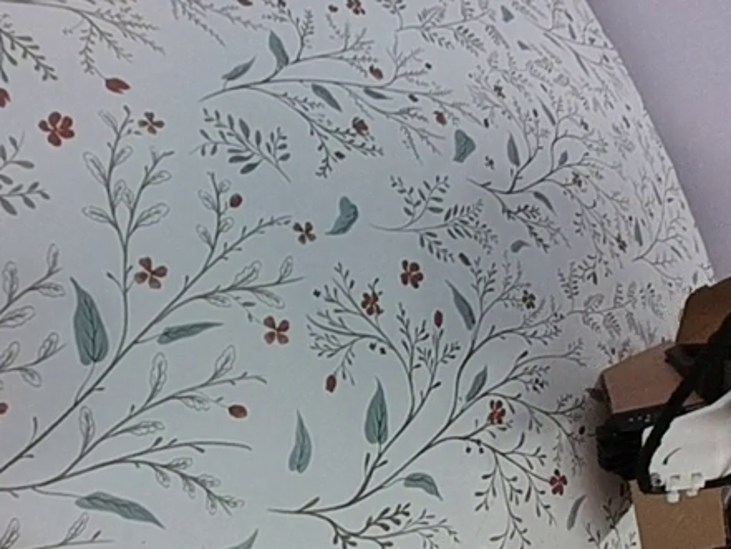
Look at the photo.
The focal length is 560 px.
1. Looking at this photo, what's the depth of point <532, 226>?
About 40.5 cm from the camera.
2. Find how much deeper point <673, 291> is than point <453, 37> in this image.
Roughly 10.7 cm farther from the camera.
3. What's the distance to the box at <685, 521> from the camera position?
The camera is 29.7 cm from the box at <685, 521>.
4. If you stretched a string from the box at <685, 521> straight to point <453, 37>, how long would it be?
Close to 39.6 cm.
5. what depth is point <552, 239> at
Maybe 41.7 cm.
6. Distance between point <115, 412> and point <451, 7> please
It comes to 42.0 cm.
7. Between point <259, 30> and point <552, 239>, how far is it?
Roughly 25.9 cm.
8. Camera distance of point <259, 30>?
Roughly 30.9 cm from the viewpoint.
